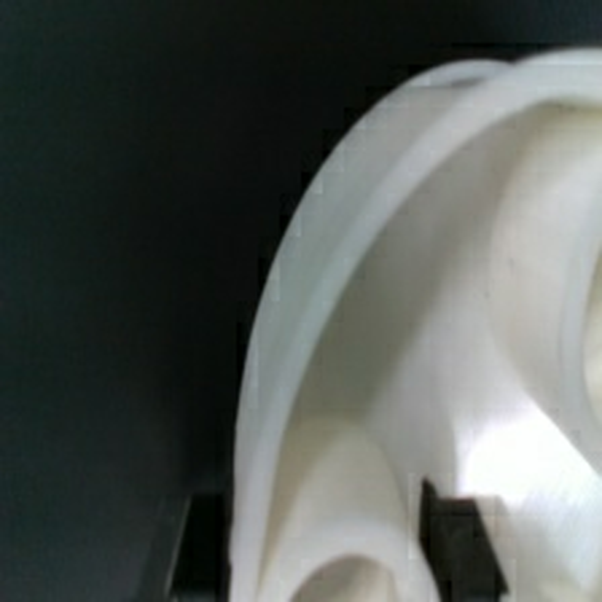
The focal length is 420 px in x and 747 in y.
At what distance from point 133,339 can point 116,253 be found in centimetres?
1.2

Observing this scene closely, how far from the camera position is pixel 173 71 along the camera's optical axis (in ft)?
0.312

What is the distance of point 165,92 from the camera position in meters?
0.096

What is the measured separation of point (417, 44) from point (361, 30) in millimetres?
14

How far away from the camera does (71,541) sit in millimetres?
105

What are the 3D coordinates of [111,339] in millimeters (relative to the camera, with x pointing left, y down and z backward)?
(46, 6, -101)

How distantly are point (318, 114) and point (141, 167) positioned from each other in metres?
0.042

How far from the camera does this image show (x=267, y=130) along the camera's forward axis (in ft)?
0.330

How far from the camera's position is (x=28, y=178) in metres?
0.093

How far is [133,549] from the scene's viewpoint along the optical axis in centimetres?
10.9

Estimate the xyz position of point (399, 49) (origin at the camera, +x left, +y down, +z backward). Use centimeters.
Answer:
(-2.3, -3.4, -10.4)

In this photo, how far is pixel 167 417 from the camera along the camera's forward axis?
0.106 metres

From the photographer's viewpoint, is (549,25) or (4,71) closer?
(4,71)

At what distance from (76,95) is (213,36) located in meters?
0.030

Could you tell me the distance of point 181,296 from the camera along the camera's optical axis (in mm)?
102
